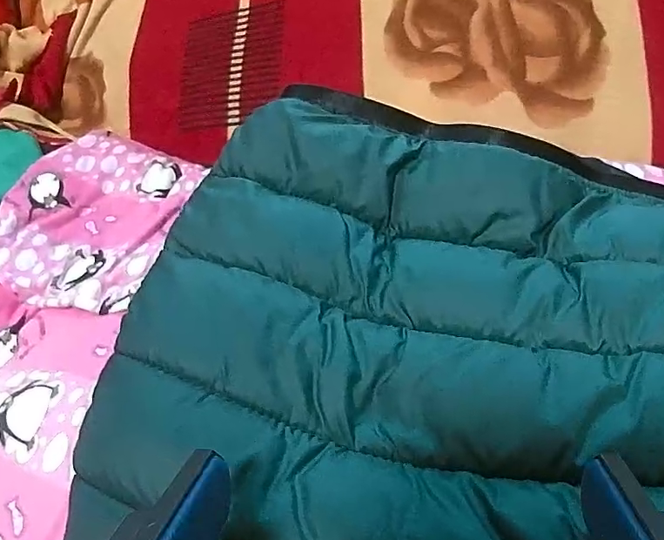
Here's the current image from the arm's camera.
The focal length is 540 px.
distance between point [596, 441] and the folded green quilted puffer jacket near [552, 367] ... 2.5 cm.
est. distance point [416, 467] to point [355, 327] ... 4.6 cm.
